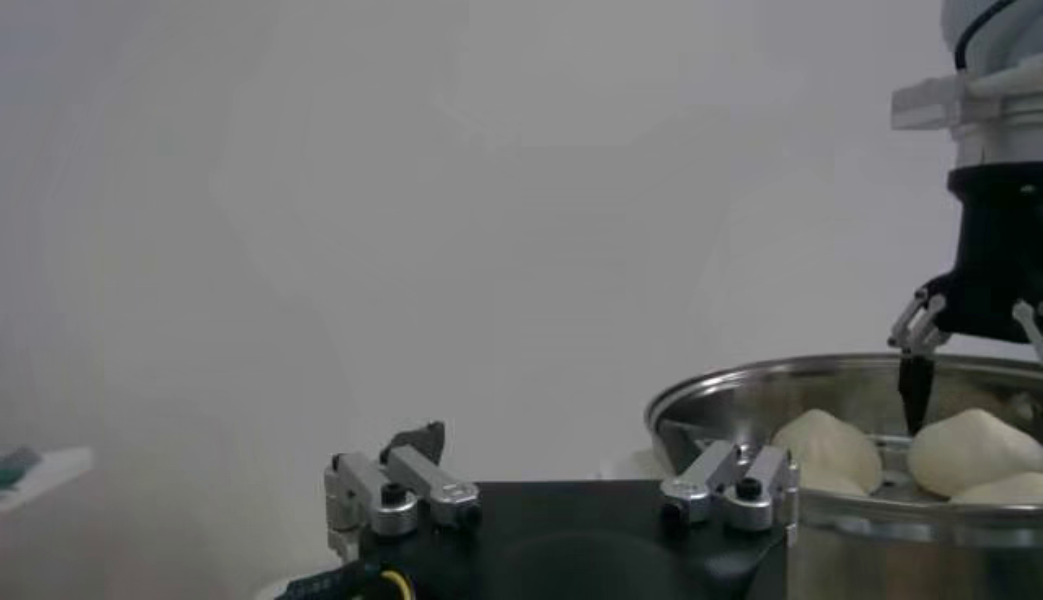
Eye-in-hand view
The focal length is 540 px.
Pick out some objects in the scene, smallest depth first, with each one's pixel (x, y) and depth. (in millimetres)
- metal steamer pot: [903, 540]; 224 mm
- white steamed bun: [962, 452]; 351 mm
- white steamed bun: [817, 439]; 387 mm

